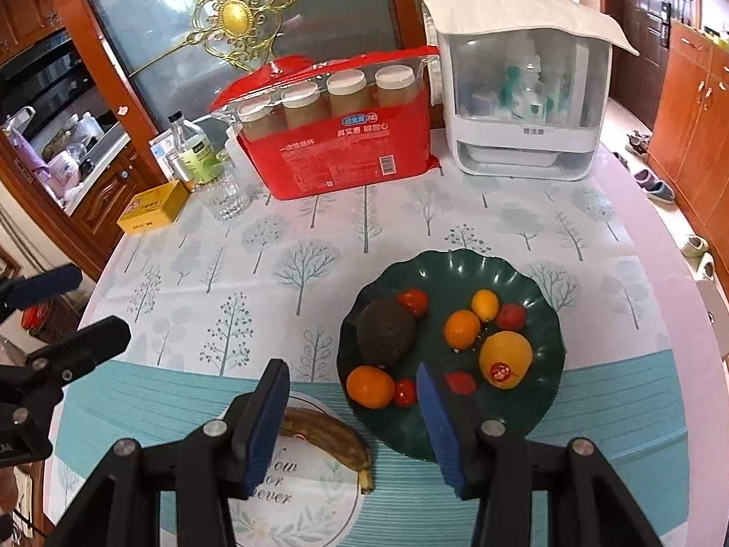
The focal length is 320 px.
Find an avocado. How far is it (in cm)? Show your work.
Position in the image: (384, 323)
Edges: (356, 332), (414, 332)
Span in the image = 414 − 356 = 58 px
Physical span ≈ 5.8 cm
Depth = focal length × physical span ÷ span in the image = 320 × 5.8 ÷ 58 = 32.0 cm
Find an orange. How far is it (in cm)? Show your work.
Position in the image: (370, 386)
Edges: (348, 376), (392, 398)
Span in the image = √((392 − 348)² + (398 − 376)²) = 49 px
Physical span ≈ 4.6 cm
Depth = focal length × physical span ÷ span in the image = 320 × 4.6 ÷ 49 = 30.0 cm
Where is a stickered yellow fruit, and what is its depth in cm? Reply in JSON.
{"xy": [507, 351], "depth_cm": 26.6}
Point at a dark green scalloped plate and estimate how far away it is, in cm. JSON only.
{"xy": [451, 278], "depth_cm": 36.8}
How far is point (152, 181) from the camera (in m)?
1.557
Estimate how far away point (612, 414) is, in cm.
23.7
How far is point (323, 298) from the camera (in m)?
0.412
